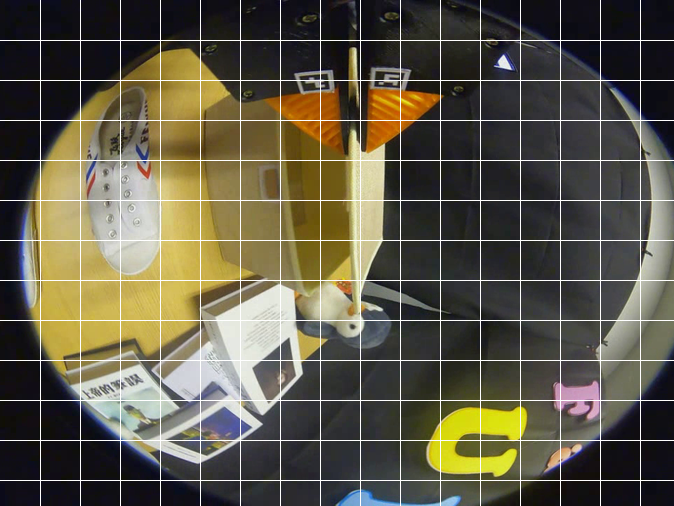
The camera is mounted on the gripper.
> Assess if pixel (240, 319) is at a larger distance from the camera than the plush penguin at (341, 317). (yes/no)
No.
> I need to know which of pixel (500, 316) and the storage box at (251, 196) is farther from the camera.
pixel (500, 316)
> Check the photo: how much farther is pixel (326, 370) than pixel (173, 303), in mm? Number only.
365
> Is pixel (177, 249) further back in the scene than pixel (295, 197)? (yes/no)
No.
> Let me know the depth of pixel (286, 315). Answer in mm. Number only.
388
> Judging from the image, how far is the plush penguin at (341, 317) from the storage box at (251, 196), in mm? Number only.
299
